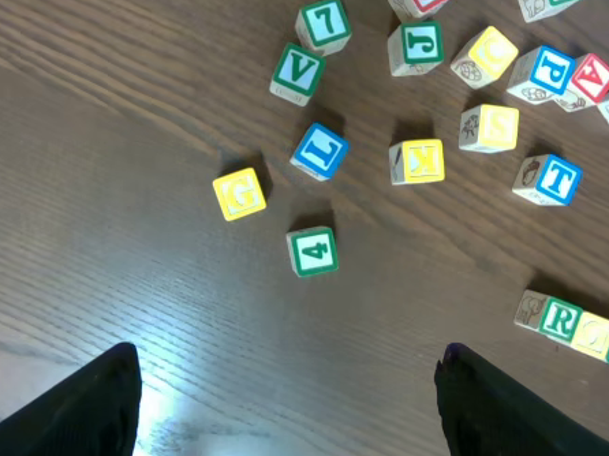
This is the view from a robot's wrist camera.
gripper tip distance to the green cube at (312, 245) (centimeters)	22
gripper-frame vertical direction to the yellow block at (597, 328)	down
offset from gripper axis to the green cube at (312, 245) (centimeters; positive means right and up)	[2, -9]
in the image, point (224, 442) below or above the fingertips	below
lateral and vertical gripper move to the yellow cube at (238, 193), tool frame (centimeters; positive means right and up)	[-3, -5]
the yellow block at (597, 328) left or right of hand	right
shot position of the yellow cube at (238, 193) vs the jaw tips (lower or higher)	higher
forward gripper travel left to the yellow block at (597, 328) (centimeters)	19
